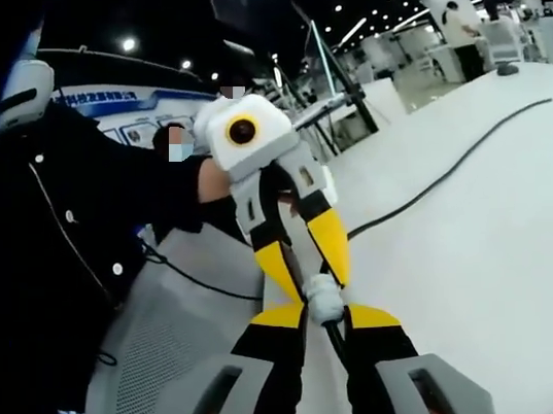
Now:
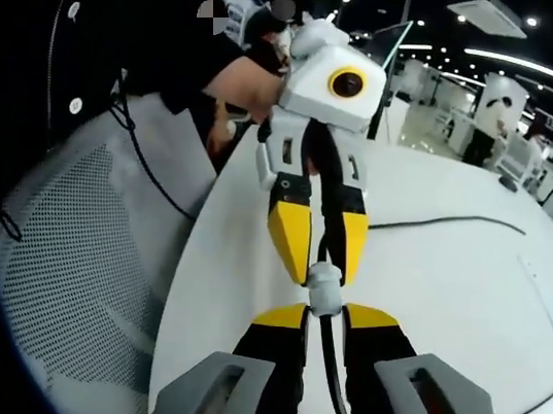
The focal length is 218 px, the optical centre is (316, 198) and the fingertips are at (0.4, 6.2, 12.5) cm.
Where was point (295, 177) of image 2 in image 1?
[260, 226]
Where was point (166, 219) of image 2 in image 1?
[240, 311]
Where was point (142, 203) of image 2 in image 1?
[215, 309]
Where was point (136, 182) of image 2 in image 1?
[204, 299]
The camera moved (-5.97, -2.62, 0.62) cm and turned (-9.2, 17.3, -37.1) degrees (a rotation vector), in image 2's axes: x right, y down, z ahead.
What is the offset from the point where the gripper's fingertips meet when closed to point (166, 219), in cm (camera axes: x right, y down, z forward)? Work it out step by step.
Match in image 1: (240, 311)
Lens distortion: noticeable, but triangulation still works here
Corrected for the turn = (240, 311) rotated by (9.2, -17.3, 37.1) degrees = (111, 190)
Parallax in x = 111 - 166 = -55 px
Pixels from centre = 111 - 316 = -205 px
Depth = (focal length * move right - pixels from centre * move ahead) / parallax = (218 * (-5.97) - (-205) * 0.62) / (-55) = (-1301.46 - (-127.1)) / (-55) = -1174.36 / (-55) = 21.4 cm
Right of the camera: about -17.9 cm
Down from the camera: about 2.5 cm
Offset = (right, down, depth) - fingertips = (-17.9, 2.5, 21.4) - (0.4, 6.2, 12.5) = (-18.3, -3.7, 8.9) cm
Between the fingers? no
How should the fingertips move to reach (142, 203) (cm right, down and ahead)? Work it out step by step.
Match in image 1: (215, 309)
Lens distortion: noticeable, but triangulation still works here
Corrected for the turn = (215, 309) rotated by (9.2, -17.3, 37.1) degrees = (80, 171)
Parallax in x = 80 - 142 = -62 px
Pixels from centre = 80 - 316 = -236 px
Depth = (focal length * move right - pixels from centre * move ahead) / parallax = (218 * (-5.97) - (-236) * 0.62) / (-62) = (-1301.46 - (-146.32)) / (-62) = -1155.14 / (-62) = 18.6 cm
Right of the camera: about -19.4 cm
Down from the camera: about 0.6 cm
Offset = (right, down, depth) - fingertips = (-19.4, 0.6, 18.6) - (0.4, 6.2, 12.5) = (-19.8, -5.6, 6.1) cm
Between the fingers? no
